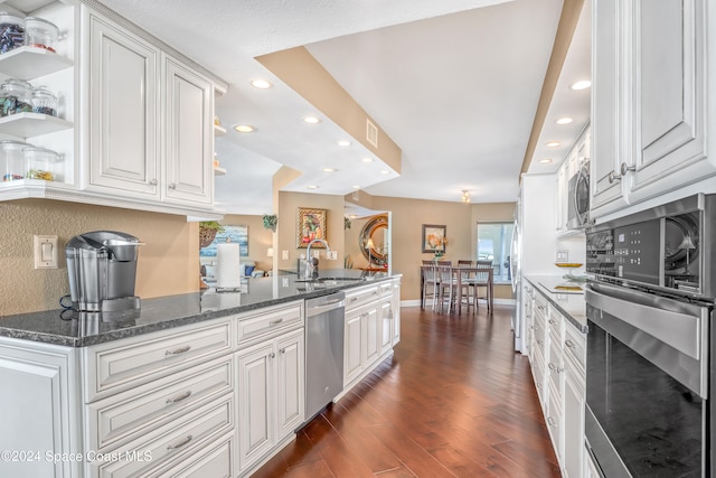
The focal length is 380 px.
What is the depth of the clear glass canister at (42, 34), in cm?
142.6
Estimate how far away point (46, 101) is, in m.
1.428
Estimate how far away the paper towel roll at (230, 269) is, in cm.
236.1
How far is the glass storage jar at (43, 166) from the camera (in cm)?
143.2
